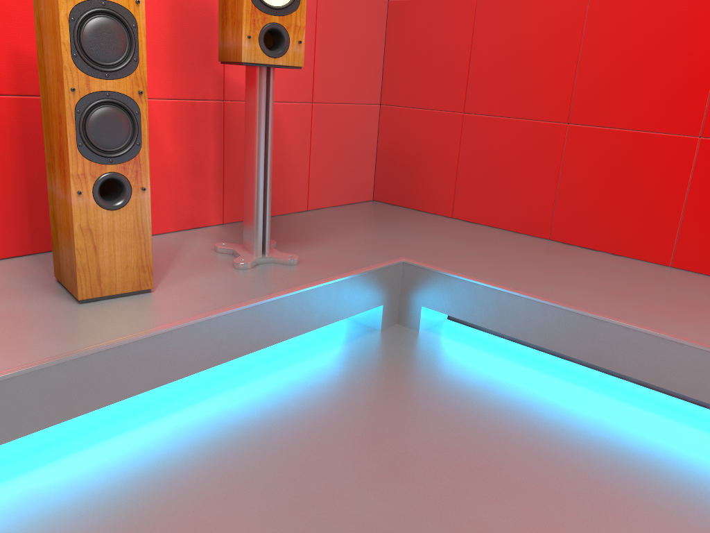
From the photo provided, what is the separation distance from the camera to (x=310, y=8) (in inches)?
105

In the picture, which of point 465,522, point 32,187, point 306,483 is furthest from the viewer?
point 32,187

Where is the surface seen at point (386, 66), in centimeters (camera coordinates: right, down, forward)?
(16, -101, 310)

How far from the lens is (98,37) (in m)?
1.47

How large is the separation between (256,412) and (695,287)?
62.3 inches

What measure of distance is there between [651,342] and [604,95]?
3.81 feet

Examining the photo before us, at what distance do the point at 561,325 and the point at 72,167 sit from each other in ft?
4.75

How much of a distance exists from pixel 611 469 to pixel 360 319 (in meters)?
1.04

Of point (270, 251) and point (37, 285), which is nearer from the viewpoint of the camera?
point (37, 285)

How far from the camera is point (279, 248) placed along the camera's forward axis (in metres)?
2.29

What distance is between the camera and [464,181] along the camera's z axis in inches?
115

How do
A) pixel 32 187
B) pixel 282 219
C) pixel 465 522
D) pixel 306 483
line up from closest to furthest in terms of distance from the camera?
pixel 465 522, pixel 306 483, pixel 32 187, pixel 282 219

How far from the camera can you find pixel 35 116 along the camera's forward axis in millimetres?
1911

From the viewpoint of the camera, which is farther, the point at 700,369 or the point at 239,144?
the point at 239,144

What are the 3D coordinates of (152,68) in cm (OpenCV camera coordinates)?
(-71, -70, 217)

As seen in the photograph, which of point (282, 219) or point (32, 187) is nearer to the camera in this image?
point (32, 187)

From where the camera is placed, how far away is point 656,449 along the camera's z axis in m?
1.61

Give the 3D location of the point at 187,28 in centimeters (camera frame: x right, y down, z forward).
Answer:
(-61, -87, 223)

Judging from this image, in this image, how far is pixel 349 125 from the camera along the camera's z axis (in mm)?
3026

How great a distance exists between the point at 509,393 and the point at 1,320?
4.56 ft

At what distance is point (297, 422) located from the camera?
1.61 metres

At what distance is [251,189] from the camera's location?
6.74 feet

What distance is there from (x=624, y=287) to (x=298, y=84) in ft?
5.18
